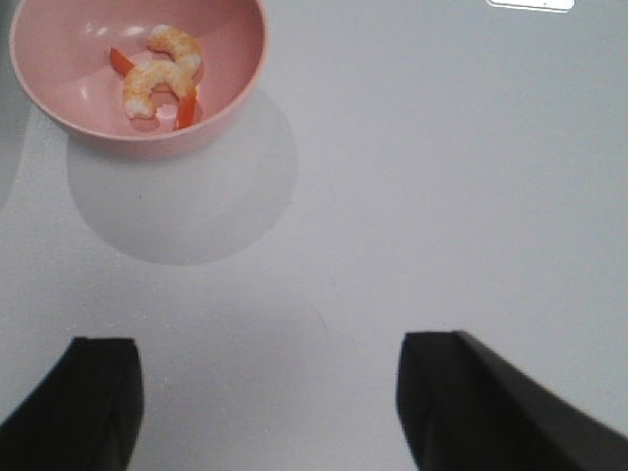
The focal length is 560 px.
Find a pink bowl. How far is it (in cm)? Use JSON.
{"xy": [86, 8], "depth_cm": 33.1}
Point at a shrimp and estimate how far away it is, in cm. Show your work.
Pixel: (169, 40)
Edges: (151, 29), (200, 62)
Span in the image = √((200 - 151)² + (62 - 29)²) = 59 px
Physical span ≈ 3.7 cm
Depth = focal length × physical span / span in the image = 560 × 3.7 / 59 = 35.1 cm
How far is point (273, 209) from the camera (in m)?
0.329
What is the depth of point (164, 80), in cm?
33.5
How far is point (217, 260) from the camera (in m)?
0.315
